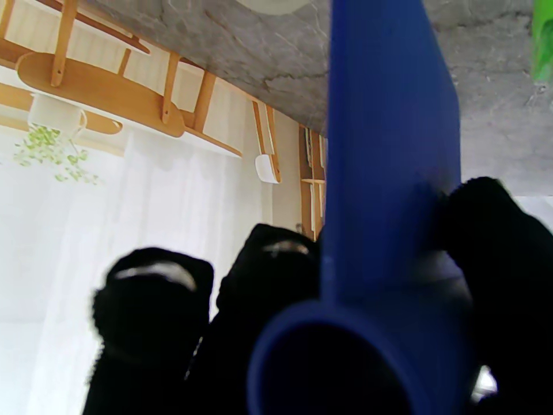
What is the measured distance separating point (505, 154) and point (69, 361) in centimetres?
70.4

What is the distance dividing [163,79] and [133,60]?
4.1 centimetres

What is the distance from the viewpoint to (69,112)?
0.340m

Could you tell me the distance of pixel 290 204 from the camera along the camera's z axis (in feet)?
1.724

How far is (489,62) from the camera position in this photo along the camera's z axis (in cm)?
33.3

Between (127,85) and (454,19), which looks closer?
(454,19)

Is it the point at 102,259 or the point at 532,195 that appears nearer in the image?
the point at 102,259

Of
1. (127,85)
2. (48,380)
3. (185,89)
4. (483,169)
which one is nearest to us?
(48,380)

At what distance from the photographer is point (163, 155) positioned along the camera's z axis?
39.6cm

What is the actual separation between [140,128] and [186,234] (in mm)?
140

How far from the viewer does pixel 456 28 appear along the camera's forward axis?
29.8cm

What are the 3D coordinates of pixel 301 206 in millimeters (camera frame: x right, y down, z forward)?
(44, -2, 544)

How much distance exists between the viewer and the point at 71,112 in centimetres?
34.1

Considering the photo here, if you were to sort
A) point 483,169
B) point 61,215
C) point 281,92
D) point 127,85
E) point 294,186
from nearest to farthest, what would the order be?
point 61,215
point 127,85
point 281,92
point 294,186
point 483,169

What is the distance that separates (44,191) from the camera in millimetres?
308

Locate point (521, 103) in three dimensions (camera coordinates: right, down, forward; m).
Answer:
(0.314, -0.133, 0.395)

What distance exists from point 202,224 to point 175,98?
0.174 m

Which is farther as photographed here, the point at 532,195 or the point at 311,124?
the point at 532,195

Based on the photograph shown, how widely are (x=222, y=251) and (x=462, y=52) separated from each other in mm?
361

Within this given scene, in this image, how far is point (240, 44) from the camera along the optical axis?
39.2cm

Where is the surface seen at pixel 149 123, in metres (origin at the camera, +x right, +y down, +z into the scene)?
(-0.157, -0.104, 0.392)

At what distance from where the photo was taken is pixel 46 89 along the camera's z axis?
0.332 meters

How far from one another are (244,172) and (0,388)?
348 millimetres
